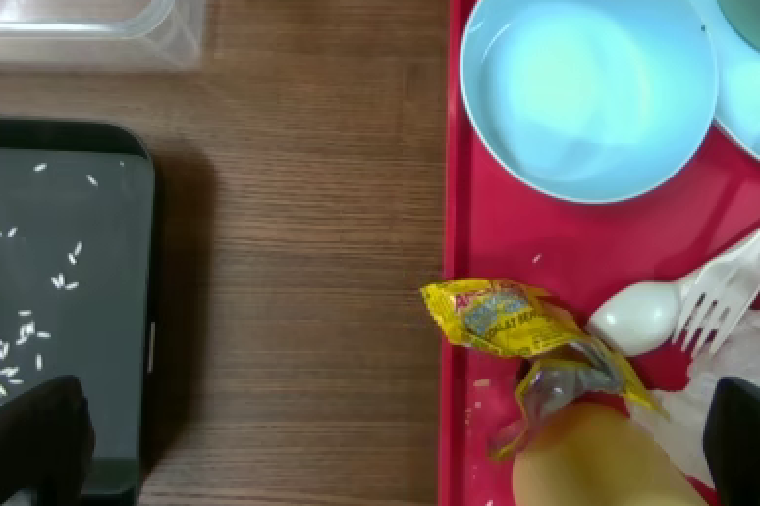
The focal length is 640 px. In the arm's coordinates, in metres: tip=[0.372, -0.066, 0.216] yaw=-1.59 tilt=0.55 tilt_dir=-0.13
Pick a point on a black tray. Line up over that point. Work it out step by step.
Black tray: at (110, 318)
Going straight down, the gripper lands at: (370, 291)
Gap right in the picture ≈ -0.125 m
Gap up in the picture ≈ -0.013 m
Picture right, in the arm's axes = (cos(yaw), sin(yaw)) = (cos(-1.59), sin(-1.59)) = (-0.019, -1.000)
Picture up, in the arm's axes = (-sin(yaw), cos(yaw)) = (1.000, -0.019)
Move = gap right · picture right + gap up · picture up = -0.125 · (-0.019, -1.000) + (-0.013) · (1.000, -0.019) = (-0.011, 0.125) m
New position = tip + move = (0.372, -0.066) + (-0.011, 0.125) = (0.361, 0.059) m
Length of the move = √((-0.011)² + 0.125²) = 0.125 m
Lined up to begin with (within 0.02 m)? 0.125 ≥ 0.02, so no
